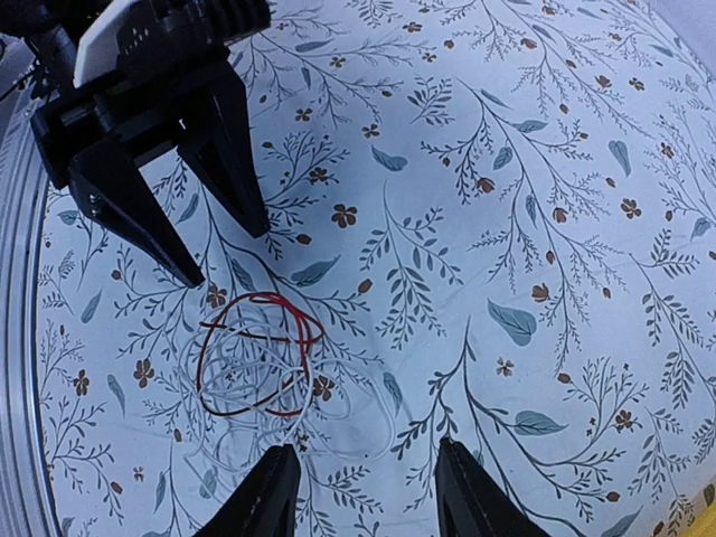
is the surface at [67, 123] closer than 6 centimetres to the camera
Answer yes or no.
No

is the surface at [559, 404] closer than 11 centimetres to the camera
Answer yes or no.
No

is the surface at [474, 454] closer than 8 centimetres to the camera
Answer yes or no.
No

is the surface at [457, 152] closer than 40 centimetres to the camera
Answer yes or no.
Yes

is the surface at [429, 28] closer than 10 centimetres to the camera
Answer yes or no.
No

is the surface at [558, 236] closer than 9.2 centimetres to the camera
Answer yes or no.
No

